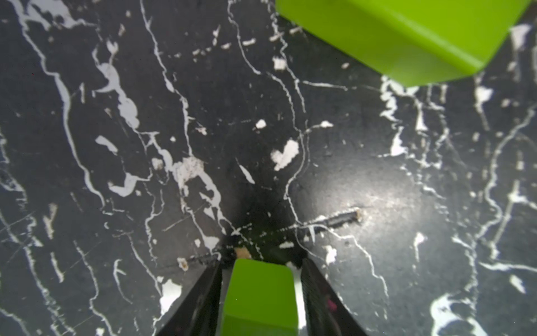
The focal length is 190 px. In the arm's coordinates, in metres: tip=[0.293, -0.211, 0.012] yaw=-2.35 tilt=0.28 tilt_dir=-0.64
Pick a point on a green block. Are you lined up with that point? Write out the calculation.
Green block: pixel (431, 41)
Where the gripper would land: (262, 268)
Error right in the image ~ 0.042 m
Error up in the image ~ 0.087 m
Image right, in the arm's axes = (cos(yaw), sin(yaw)) = (cos(-2.35), sin(-2.35)) = (-0.703, -0.711)
Image up, in the arm's axes = (-sin(yaw), cos(yaw)) = (0.711, -0.703)
Move = error right * image right + error up * image up = 0.042 * (-0.703, -0.711) + 0.087 * (0.711, -0.703) = (0.032, -0.091) m
Target = tip + move = (0.293, -0.211) + (0.032, -0.091) = (0.325, -0.302) m
Distance to move = sqrt(0.032**2 + (-0.091)**2) = 0.096 m
Lined up (within 0.02 m)? 0.096 >= 0.02, so no
